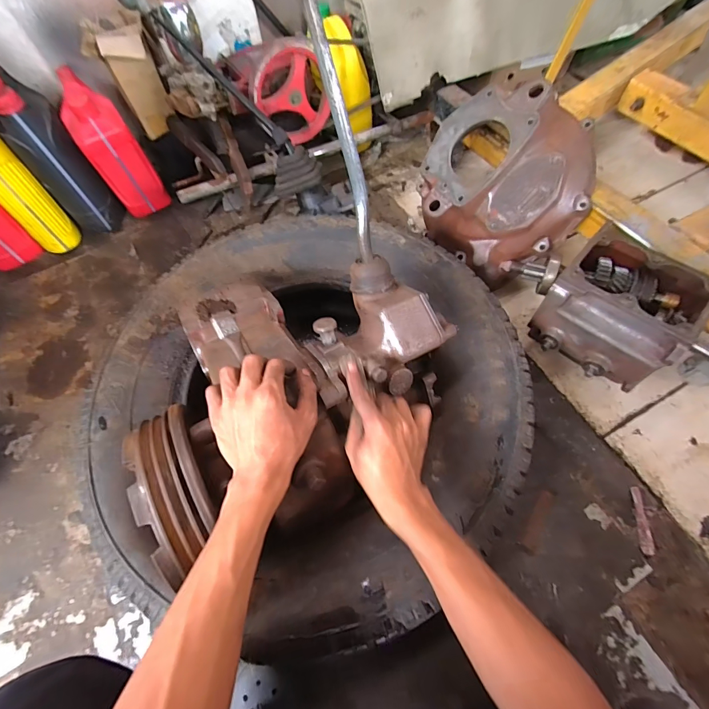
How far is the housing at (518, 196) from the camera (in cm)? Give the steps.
Opposite edges: (493, 84), (493, 287)
Physical size ≈ 40.3 cm
Apparent size = 287 - 84 = 203 px
Focal length ≈ 360 px
Depth = focal length × physical size / apparent size = 360 × 40.3 / 203 = 71.5 cm
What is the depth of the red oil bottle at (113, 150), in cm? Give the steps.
Opposite edges: (59, 67), (153, 213)
Physical size ≈ 42.3 cm
Apparent size = √((153 - 59)² + (213 - 67)²) = 174 px
Depth = focal length × physical size / apparent size = 360 × 42.3 / 174 = 87.5 cm
